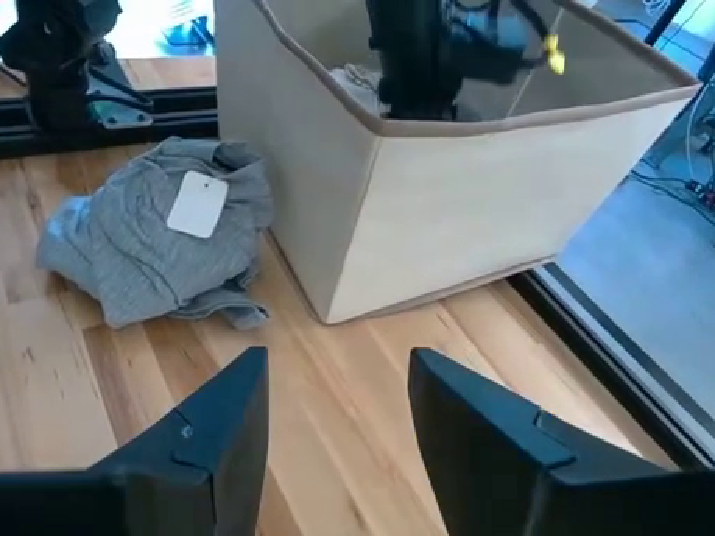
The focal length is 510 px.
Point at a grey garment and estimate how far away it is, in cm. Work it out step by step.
Location: (161, 234)
Endpoints: (44, 229), (259, 234)
Size in pixels = √((259 − 44)² + (234 − 229)²) = 215 px
Real size ≈ 16.8 cm
Distance = focal length × real size ÷ size in pixels = 510 × 16.8 ÷ 215 = 39.9 cm
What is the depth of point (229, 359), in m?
0.392
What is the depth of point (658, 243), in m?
2.163
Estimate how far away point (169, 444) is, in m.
0.064
